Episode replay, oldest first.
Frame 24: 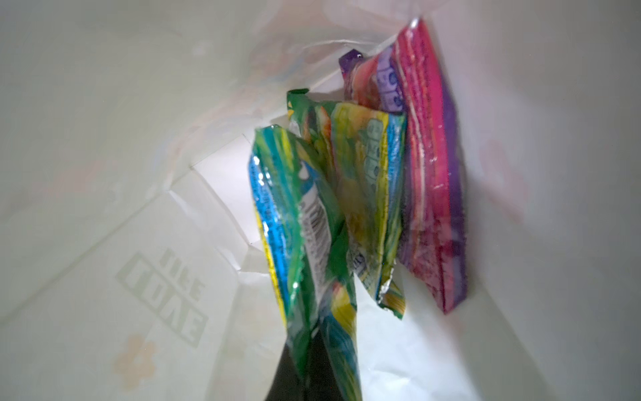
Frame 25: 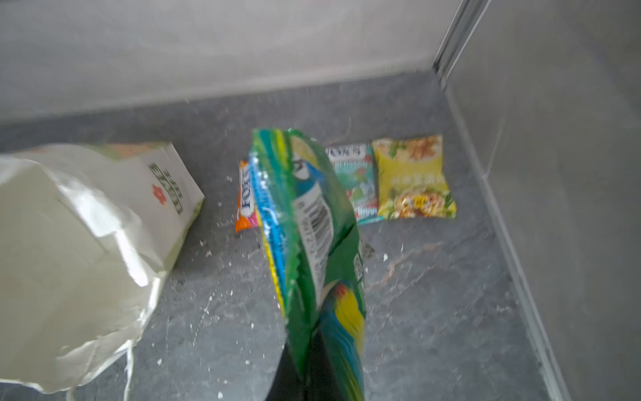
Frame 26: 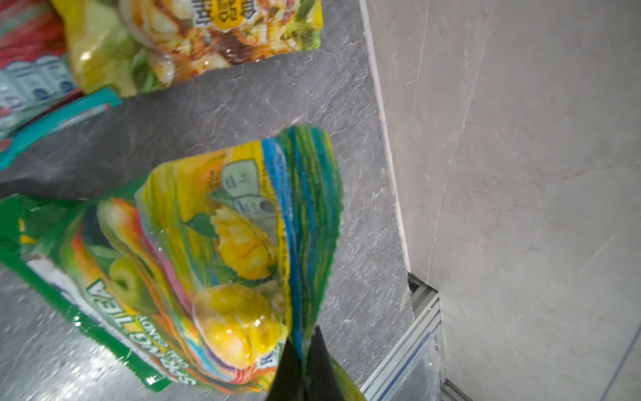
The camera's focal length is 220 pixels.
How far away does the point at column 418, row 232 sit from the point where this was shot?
0.343 meters
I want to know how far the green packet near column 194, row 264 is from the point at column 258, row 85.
0.116 meters
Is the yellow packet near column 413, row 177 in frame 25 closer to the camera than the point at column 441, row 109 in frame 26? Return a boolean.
false
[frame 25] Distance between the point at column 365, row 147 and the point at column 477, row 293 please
0.290 meters
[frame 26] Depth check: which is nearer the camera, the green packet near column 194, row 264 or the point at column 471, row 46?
the green packet near column 194, row 264
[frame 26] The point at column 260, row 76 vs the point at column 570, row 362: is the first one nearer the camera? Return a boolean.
true
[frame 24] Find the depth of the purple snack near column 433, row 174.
0.096 meters
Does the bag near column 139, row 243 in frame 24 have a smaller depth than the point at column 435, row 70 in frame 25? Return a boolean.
true
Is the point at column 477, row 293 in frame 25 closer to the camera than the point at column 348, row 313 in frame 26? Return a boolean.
false
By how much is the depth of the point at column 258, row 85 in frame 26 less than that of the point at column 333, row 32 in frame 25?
0.316 meters
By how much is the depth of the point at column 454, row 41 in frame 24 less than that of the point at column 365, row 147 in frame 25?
0.352 meters
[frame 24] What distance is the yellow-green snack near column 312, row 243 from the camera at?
0.068 meters
